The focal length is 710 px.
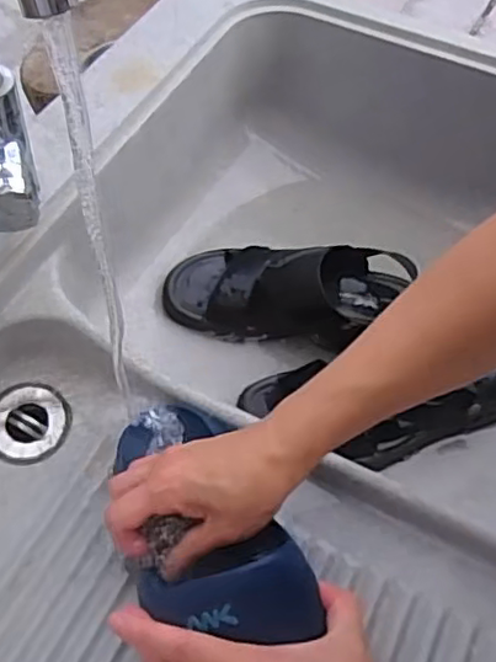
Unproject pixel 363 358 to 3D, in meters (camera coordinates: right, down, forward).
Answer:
(0.064, 0.014, 0.418)

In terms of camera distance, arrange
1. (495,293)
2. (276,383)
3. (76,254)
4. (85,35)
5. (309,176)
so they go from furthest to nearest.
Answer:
(85,35)
(309,176)
(276,383)
(76,254)
(495,293)

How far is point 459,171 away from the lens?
0.78 meters

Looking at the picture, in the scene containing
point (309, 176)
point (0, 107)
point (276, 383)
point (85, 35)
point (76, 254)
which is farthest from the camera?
point (85, 35)

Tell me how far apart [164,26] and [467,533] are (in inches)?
19.96

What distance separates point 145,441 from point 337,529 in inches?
5.41

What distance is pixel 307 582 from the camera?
0.42m

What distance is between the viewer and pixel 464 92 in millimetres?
749

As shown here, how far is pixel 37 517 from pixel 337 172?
49.4 centimetres

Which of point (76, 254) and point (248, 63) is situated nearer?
point (76, 254)

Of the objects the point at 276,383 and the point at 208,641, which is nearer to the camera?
the point at 208,641

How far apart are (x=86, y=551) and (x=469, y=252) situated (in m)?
0.31

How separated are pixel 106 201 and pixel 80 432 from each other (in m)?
0.20

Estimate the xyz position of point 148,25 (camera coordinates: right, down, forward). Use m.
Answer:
(-0.097, -0.304, 0.663)

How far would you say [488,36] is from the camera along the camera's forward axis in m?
1.87

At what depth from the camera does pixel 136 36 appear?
2.134 ft

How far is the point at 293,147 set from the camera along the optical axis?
79.0 centimetres

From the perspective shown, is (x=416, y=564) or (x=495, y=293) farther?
(x=416, y=564)

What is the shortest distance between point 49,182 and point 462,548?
1.269ft

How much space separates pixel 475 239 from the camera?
39.5 centimetres

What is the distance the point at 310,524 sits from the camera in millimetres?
492

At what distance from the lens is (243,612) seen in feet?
1.34

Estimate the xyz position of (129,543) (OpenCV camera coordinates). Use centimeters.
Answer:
(-7.1, 12.4, 43.4)
